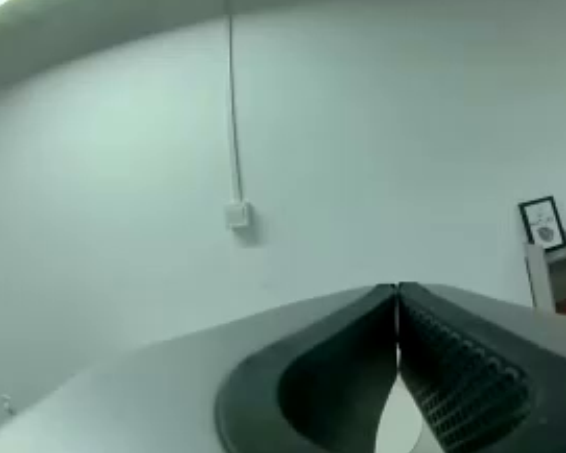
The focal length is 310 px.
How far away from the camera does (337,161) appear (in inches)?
44.11

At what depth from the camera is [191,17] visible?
1.281 meters

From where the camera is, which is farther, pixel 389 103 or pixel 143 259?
pixel 143 259

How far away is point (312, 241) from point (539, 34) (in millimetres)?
1320

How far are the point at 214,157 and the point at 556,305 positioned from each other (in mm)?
1435

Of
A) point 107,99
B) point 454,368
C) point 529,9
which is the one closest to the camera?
point 454,368

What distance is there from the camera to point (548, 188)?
913 millimetres

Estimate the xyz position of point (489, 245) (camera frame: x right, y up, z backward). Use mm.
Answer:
(721, -105, -988)

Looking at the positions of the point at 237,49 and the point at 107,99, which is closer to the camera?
the point at 237,49

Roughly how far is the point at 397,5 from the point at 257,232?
1.086m

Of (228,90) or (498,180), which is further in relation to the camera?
(228,90)

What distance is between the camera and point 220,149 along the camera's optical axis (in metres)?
1.242

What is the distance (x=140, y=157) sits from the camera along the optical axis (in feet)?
4.406

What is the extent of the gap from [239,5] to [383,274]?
1.275 m

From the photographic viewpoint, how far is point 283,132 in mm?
1172

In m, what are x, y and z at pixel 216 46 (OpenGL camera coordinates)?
(-0.325, 0.731, -1.245)

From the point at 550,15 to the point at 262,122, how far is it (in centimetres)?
139.7

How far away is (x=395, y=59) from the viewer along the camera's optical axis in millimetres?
1046

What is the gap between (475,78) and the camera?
3.167 feet

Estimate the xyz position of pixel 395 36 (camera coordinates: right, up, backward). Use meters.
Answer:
(0.414, 0.752, -1.043)

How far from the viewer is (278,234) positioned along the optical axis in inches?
46.76

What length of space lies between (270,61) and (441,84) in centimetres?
69.9

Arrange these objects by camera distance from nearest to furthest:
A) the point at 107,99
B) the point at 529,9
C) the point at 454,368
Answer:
the point at 454,368, the point at 529,9, the point at 107,99
